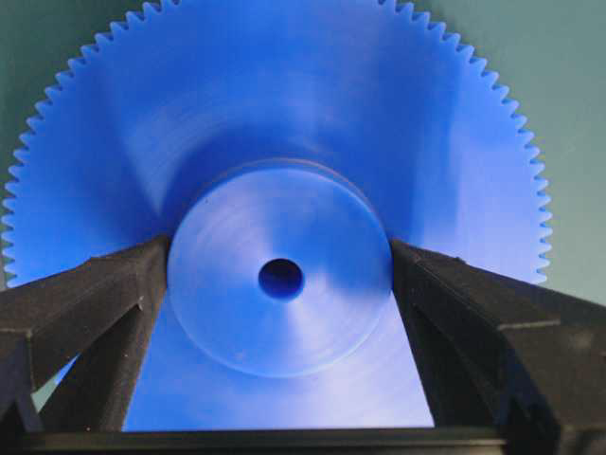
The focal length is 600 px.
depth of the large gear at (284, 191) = 15.2 cm
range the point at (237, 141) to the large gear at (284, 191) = 1.9 cm
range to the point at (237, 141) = 15.8 cm
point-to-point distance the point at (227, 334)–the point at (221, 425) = 3.8 cm
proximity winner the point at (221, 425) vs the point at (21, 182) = the point at (21, 182)
